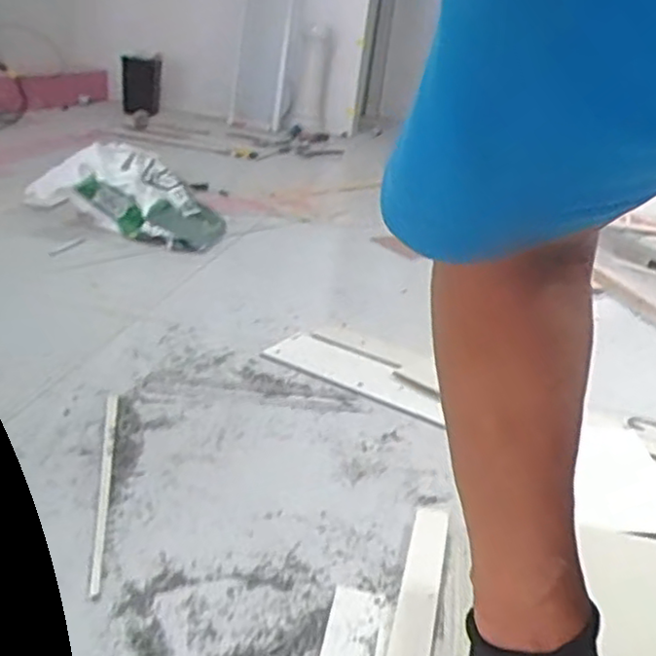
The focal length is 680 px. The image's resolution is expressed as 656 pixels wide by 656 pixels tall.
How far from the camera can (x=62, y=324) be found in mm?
1077

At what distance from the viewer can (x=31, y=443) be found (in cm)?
82.9

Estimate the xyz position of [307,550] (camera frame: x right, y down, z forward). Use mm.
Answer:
(-24, 251, 771)

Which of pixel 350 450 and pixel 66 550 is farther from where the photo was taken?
pixel 350 450

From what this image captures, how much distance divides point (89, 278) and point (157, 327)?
0.21 meters

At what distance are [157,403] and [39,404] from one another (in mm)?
153

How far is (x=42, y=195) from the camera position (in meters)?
1.36

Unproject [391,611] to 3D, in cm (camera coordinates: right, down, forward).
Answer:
(6.5, 29.0, 69.9)

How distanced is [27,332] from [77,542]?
421 mm

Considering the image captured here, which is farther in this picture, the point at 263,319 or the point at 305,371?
the point at 263,319

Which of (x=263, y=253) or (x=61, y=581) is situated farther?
(x=263, y=253)

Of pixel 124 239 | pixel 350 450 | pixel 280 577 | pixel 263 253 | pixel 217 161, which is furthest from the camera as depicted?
pixel 217 161

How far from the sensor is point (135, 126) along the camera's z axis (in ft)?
7.15

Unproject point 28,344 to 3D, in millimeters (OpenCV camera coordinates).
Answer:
(-434, 23, 992)

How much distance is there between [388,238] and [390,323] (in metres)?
0.54

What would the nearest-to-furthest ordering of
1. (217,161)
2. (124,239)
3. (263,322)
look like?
(263,322) < (124,239) < (217,161)

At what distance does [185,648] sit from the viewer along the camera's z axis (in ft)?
2.06

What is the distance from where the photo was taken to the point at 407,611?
2.276 ft

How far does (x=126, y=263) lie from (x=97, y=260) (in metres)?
0.05

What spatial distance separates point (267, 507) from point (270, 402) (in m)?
0.24

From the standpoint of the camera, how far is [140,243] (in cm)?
142.1

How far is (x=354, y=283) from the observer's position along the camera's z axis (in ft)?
5.08

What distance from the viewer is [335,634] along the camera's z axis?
66.7 cm
